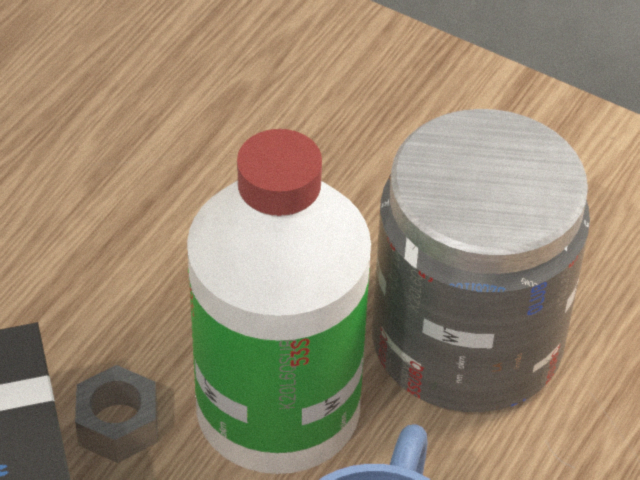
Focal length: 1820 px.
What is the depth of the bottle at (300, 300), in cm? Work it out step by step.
Physical size ≈ 6.6 cm
Opposite edges: (191, 305), (367, 297)
Size in pixels = √((367 − 191)² + (305 − 297)²) = 176 px
Depth = focal length × physical size / size in pixels = 1820 × 6.6 / 176 = 68.2 cm
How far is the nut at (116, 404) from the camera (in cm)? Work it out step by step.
Physical size ≈ 4.0 cm
Opposite edges: (116, 365), (116, 462)
Size in pixels = 462 − 365 = 97 px
Depth = focal length × physical size / size in pixels = 1820 × 4.0 / 97 = 75.1 cm
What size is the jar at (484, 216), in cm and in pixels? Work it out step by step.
Physical size ≈ 12.5 cm
Opposite edges: (446, 408), (505, 111)
Size in pixels = √((505 − 446)² + (408 − 111)²) = 303 px
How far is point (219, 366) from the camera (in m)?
0.693
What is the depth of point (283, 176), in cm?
63.7
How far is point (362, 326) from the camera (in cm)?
69.8
